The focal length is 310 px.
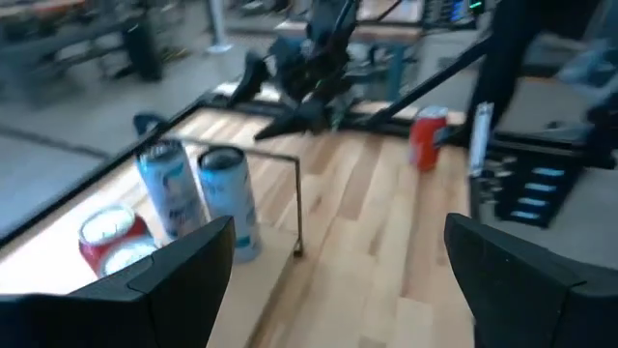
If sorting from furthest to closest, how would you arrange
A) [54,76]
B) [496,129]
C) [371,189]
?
[54,76]
[496,129]
[371,189]

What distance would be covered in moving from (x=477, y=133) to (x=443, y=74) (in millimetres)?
143

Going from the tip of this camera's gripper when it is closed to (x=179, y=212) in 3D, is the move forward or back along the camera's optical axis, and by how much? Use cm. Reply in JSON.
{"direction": "forward", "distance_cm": 27.9}

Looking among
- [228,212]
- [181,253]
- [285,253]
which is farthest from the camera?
[285,253]

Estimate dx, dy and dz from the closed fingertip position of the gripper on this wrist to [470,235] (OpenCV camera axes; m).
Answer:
(0.036, -0.002, -0.020)

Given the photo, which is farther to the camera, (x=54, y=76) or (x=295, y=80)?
(x=54, y=76)

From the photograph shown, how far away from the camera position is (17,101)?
10.504 feet

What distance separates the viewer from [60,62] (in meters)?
3.536

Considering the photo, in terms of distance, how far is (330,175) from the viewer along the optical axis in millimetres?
663

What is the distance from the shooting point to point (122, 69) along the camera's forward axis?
3.814m

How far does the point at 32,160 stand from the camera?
7.772ft

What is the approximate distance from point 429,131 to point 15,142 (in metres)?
3.367

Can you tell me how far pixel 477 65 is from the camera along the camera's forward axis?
612 millimetres

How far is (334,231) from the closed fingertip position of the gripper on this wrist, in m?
0.438

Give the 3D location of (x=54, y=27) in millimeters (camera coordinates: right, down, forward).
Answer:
(-2741, -1588, 3304)

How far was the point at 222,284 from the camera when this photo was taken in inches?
3.69

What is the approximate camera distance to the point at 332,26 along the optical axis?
17.40 inches

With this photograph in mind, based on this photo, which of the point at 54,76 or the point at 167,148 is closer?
the point at 167,148

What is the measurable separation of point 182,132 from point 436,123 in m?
0.619

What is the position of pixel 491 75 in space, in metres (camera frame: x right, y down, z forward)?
(0.354, -0.197, 0.607)

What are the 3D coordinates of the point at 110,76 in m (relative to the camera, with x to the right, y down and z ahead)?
(-2.403, -1.192, 3.708)

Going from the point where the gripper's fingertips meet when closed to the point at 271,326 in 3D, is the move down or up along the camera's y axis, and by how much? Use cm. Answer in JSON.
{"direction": "down", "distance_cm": 17.8}

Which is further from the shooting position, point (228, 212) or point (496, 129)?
point (496, 129)

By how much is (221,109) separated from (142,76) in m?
3.390

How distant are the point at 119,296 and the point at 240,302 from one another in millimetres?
364

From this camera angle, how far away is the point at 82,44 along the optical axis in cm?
365.6

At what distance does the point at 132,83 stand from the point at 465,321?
13.254 feet
